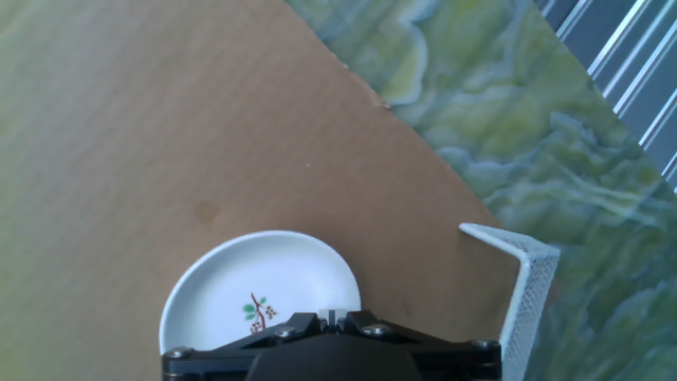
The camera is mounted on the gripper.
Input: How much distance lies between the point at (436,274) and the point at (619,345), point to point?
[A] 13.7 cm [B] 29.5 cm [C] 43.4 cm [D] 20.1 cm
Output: D
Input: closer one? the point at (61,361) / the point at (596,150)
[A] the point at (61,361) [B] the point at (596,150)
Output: A
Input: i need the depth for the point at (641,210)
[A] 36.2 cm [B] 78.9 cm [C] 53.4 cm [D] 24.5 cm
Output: A
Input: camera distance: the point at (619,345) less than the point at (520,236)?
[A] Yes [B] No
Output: B
